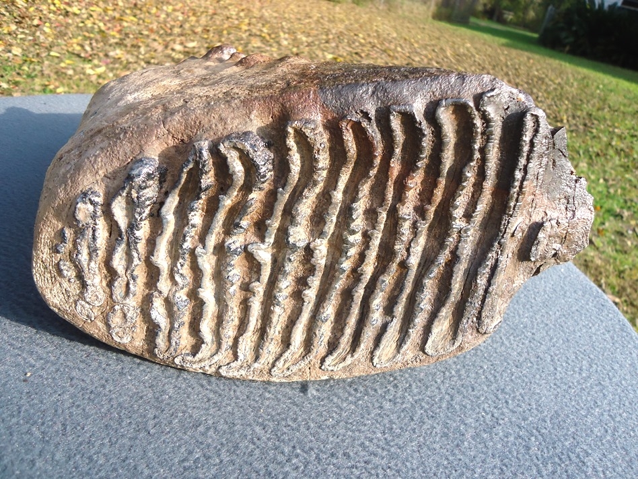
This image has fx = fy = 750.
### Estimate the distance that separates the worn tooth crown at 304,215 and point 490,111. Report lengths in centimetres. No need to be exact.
I get 8 centimetres.

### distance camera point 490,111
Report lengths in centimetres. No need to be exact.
It's roughly 29 centimetres from the lens.

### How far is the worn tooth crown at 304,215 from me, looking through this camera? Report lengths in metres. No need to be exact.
It's roughly 0.30 metres from the lens.

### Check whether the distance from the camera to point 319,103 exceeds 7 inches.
yes

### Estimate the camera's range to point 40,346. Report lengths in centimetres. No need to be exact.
Roughly 34 centimetres from the viewpoint.

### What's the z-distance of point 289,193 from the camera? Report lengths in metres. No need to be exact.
Estimated at 0.30 metres.

